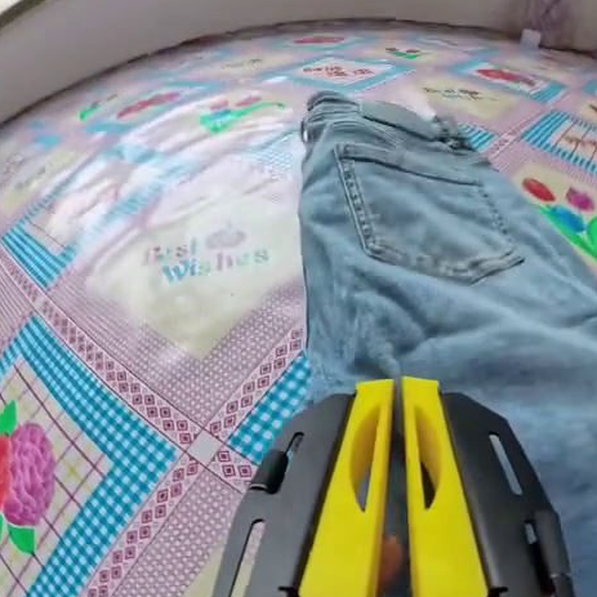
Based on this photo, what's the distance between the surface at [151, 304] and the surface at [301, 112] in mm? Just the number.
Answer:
376
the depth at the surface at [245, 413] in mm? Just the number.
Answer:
231
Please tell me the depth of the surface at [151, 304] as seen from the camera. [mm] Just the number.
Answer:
310
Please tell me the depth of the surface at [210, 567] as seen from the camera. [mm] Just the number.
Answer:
173
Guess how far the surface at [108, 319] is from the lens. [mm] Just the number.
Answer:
310
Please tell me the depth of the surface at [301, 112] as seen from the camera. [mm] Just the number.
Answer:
532
